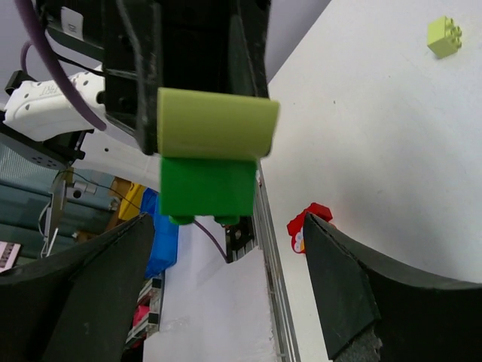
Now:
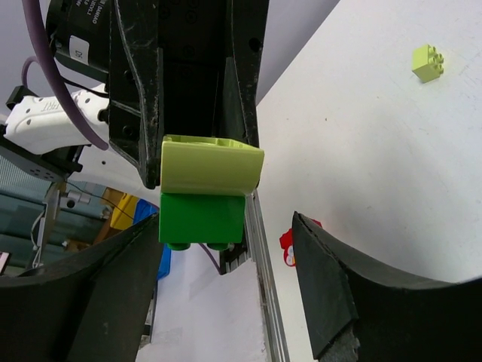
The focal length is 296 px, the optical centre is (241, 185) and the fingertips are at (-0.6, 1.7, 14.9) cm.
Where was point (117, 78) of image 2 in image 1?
[111, 43]
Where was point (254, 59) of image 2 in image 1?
[262, 18]
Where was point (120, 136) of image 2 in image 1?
[116, 109]
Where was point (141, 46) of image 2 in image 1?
[136, 0]
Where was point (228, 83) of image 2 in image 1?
[234, 44]
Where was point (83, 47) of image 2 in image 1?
[76, 19]
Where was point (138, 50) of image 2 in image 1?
[133, 4]
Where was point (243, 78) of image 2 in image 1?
[250, 37]
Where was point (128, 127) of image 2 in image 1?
[125, 99]
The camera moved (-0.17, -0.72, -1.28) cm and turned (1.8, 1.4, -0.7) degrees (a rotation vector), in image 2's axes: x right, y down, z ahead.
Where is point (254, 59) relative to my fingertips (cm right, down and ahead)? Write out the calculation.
In image 1: (262, 18)
Lens distortion: small
With the camera's turn undone = (262, 18) rotated by (-1.8, -1.4, 0.7) degrees = (256, 31)
Parallax in y = 31 - 59 = -28 px
Pixels from centre = 31 - 185 = -154 px
Depth = (focal length · move down - pixels from centre · move ahead) / parallax = (296 · (-0.72) - (-154) · (-1.28)) / (-28) = (-213.12 - 197.12) / (-28) = -410.24 / (-28) = 14.7 cm
Right of the camera = (x - centre x) · depth / focal length = (254 - 241) · 14.7 / 296 = 0.6 cm
Down from the camera = (y - centre y) · depth / focal length = (59 - 185) · 14.7 / 296 = -6.3 cm
From the fingertips = (right, down, depth) - fingertips = (0.6, -6.3, 14.7) - (-0.6, 1.7, 14.9) = (1.2, -8.0, -0.2) cm
Between the fingers? no
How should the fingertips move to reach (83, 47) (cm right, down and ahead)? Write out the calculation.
In image 1: (76, 19)
Lens distortion: small
With the camera's turn undone = (76, 19) rotated by (-1.8, -1.4, 0.7) degrees = (71, 27)
Parallax in y = 27 - 47 = -20 px
Pixels from centre = 27 - 185 = -158 px
Depth = (focal length · move down - pixels from centre · move ahead) / parallax = (296 · (-0.72) - (-158) · (-1.28)) / (-20) = (-213.12 - 202.24) / (-20) = -415.36 / (-20) = 20.8 cm
Right of the camera ≈ -11.3 cm
Down from the camera ≈ -9.8 cm
From the fingertips = (right, down, depth) - fingertips = (-11.3, -9.8, 20.8) - (-0.6, 1.7, 14.9) = (-10.7, -11.5, 5.9) cm
Between the fingers? no
